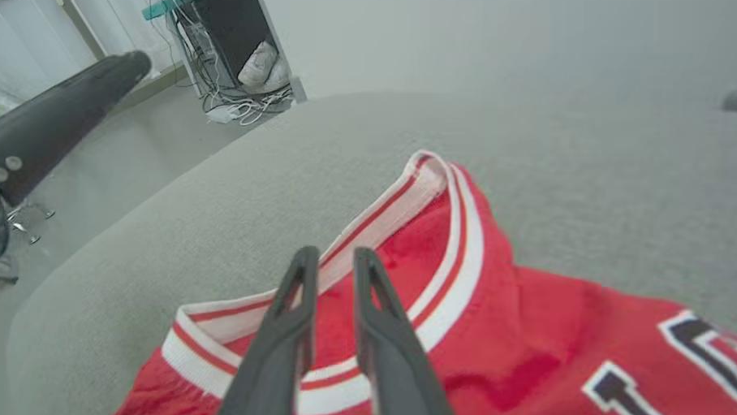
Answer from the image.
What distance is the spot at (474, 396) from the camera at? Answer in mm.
131 mm
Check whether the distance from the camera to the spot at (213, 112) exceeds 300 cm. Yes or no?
no
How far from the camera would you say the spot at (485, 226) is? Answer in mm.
184 mm
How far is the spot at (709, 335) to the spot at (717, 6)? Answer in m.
0.536 m
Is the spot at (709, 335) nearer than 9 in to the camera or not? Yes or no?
yes
